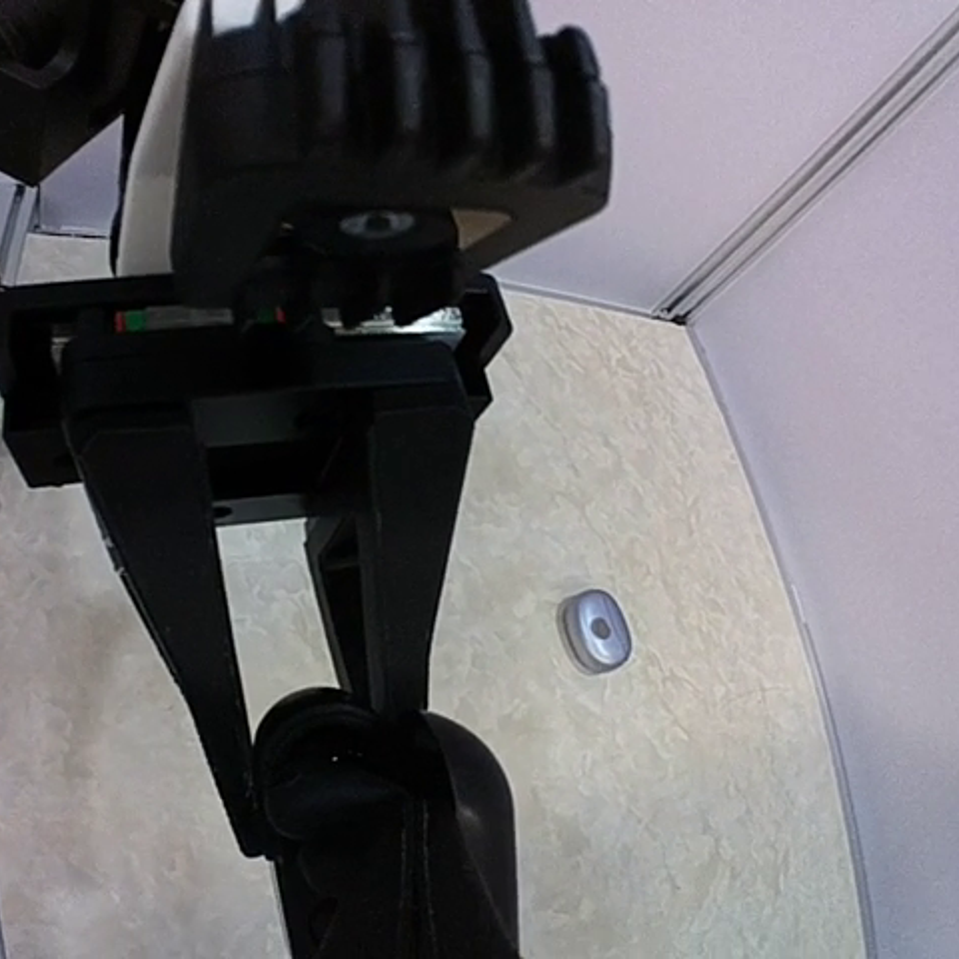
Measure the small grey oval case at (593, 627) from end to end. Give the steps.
True size ≈ 6.1 cm
Edge pixels: (577, 595), (614, 669)
Size in the image = √((614 − 577)² + (669 − 595)²) = 83 px
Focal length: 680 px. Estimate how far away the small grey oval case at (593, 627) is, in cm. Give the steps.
Depth = focal length × true size / size in the image = 680 × 6.1 / 83 = 50.0 cm
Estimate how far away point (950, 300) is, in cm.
48.2
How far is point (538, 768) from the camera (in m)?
0.43
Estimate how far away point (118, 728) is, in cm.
34.2
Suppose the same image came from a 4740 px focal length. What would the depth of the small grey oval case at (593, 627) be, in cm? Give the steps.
Depth = focal length × true size / size in the image = 4740 × 6.1 / 83 = 348.4 cm
